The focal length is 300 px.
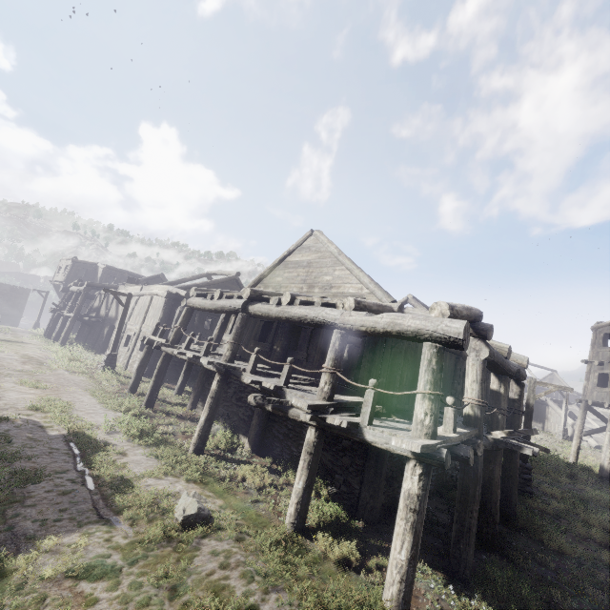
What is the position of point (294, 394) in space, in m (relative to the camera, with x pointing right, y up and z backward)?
(-0.25, -2.23, -7.62)

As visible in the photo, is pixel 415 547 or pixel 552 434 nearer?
pixel 415 547

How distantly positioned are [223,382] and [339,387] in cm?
377

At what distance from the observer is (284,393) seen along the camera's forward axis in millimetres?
7902

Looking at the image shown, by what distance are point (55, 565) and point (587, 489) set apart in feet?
69.3

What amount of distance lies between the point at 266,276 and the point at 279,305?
5.40m

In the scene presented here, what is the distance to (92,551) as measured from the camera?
470cm

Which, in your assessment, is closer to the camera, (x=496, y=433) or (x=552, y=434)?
(x=496, y=433)

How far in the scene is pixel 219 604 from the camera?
13.5 ft

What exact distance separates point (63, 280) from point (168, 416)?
29162mm

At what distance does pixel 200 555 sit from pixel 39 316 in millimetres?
40764

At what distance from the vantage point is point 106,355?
17.4 meters

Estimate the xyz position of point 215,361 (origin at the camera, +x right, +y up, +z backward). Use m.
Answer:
(-2.82, -1.80, -9.66)

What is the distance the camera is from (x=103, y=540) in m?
4.97

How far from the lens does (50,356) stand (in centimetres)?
1792

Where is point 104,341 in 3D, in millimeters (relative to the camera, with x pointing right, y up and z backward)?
(-15818, -2893, -24047)

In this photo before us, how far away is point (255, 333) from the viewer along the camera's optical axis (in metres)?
13.3

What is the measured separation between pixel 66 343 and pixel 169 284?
9286mm

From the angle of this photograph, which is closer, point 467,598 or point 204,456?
point 467,598

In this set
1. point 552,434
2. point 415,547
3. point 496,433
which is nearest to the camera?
point 415,547

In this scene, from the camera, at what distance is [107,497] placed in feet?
20.2

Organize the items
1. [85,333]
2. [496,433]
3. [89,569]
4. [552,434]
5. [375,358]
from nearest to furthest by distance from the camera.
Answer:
1. [89,569]
2. [496,433]
3. [375,358]
4. [85,333]
5. [552,434]

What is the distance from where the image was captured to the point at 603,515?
37.4ft
